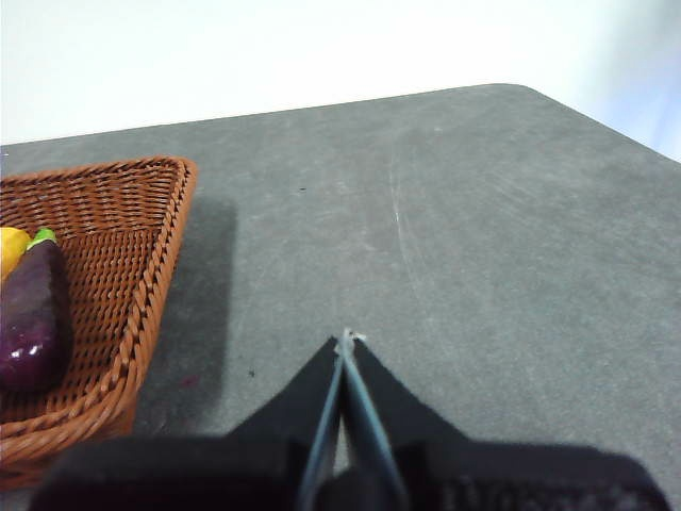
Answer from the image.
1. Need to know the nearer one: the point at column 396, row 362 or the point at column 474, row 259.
point at column 396, row 362
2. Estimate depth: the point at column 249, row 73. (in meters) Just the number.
0.692
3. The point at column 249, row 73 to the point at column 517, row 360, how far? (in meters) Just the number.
0.573
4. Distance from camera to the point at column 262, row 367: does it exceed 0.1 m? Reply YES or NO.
YES
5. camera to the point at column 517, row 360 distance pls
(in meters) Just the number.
0.285
